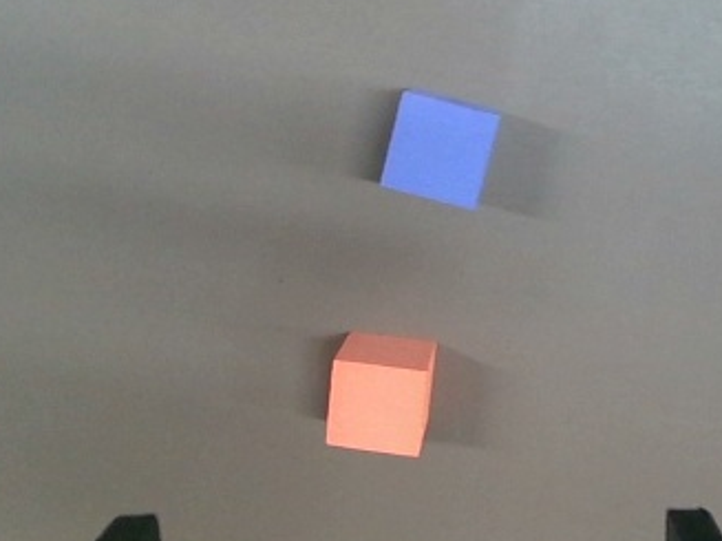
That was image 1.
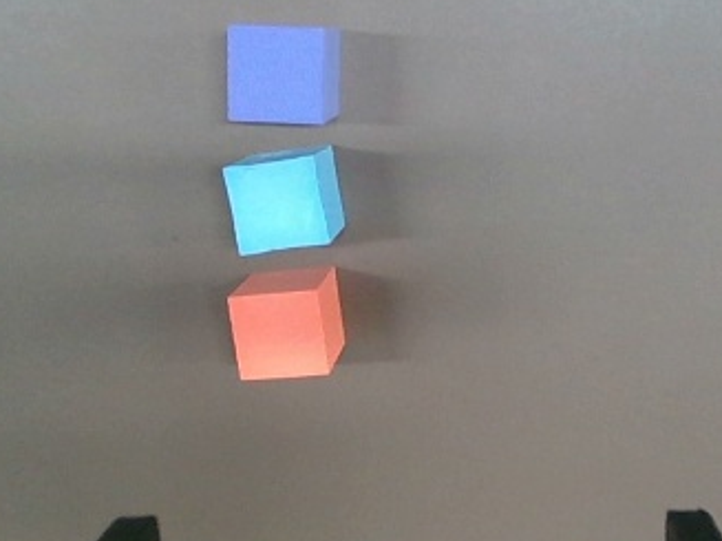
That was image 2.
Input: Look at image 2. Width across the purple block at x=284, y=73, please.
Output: 0.072 meters
